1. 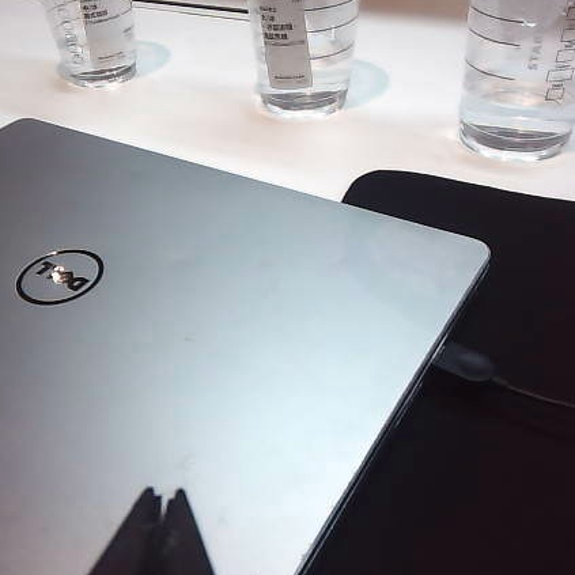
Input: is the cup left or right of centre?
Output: right
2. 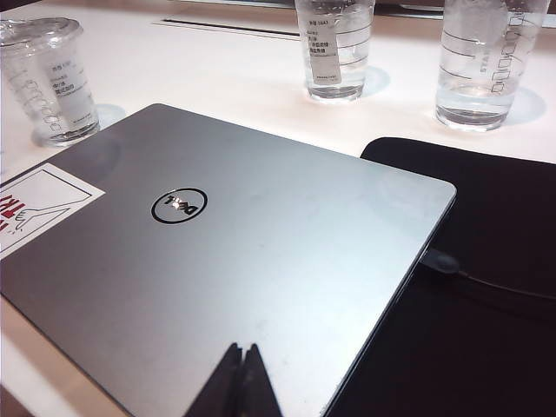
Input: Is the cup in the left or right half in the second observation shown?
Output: left
